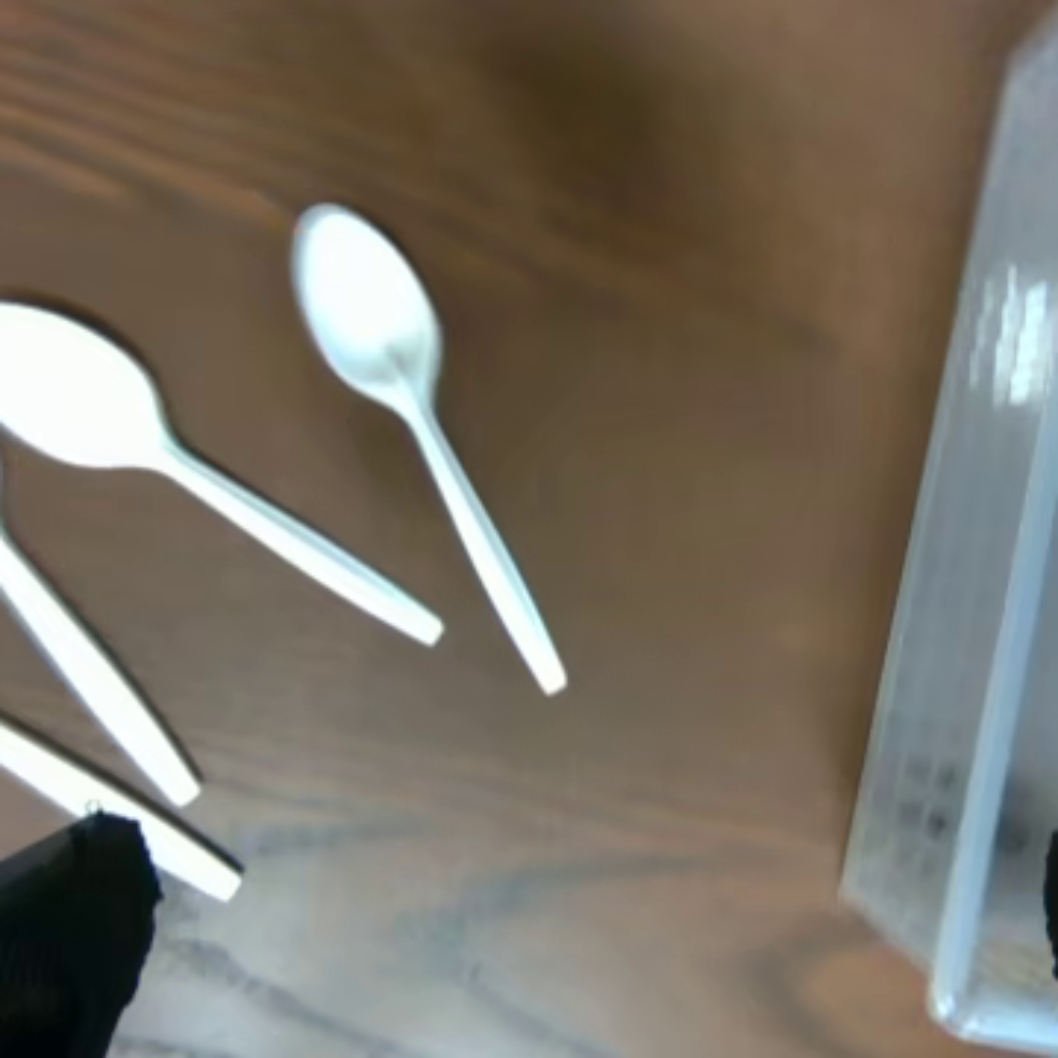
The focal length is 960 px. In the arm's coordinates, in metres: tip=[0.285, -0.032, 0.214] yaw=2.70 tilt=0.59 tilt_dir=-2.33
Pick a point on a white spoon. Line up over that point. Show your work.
White spoon: pixel (362, 298)
Spot straight below the gripper: (445, 700)
Offset right in the image ≈ -0.030 m
Offset up in the image ≈ 0.129 m
Image right, in the arm's axes = (cos(yaw), sin(yaw)) = (cos(2.70), sin(2.70)) = (-0.904, 0.427)
Image up, in the arm's axes = (-sin(yaw), cos(yaw)) = (-0.427, -0.904)
Move = offset right × image right + offset up × image up = -0.030 × (-0.904, 0.427) + 0.129 × (-0.427, -0.904) = (-0.028, -0.129) m
Goal = tip + move = (0.285, -0.032) + (-0.028, -0.129) = (0.257, -0.161) m
Distance to move = √((-0.028)² + (-0.129)²) = 0.132 m
Lined up already (within 0.02 m)? 0.132 ≥ 0.02, so no
